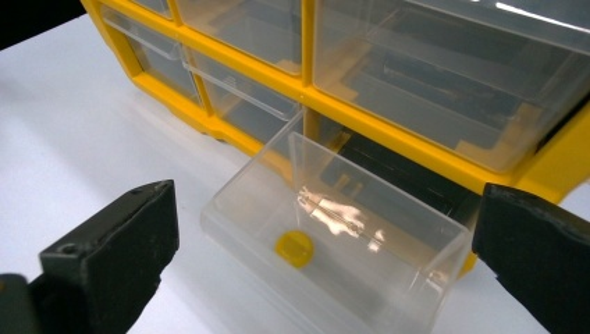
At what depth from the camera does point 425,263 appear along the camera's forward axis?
201 millimetres

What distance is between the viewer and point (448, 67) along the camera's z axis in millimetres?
125

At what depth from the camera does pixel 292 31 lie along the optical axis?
6.53 inches

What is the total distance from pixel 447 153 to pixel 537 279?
0.092 meters

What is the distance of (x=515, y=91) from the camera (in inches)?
4.51

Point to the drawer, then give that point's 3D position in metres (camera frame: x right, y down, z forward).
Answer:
(334, 244), at (0.033, 0.063, 0.246)

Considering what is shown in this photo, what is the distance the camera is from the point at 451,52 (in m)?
0.120

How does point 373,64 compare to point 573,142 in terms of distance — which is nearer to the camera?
point 573,142

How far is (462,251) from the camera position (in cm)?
14.1

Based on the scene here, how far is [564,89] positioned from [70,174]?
1.232ft

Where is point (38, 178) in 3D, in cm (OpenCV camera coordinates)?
(-25.5, 1.2, 29.9)

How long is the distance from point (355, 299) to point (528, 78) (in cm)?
17.7

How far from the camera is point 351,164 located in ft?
0.573

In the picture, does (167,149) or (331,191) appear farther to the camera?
(167,149)

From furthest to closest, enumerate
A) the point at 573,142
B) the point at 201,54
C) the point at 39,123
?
the point at 39,123 > the point at 201,54 > the point at 573,142

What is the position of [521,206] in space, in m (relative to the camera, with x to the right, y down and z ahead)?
(0.056, 0.010, 0.074)

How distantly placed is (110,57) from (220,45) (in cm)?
29.1

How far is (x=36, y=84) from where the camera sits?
0.387 metres
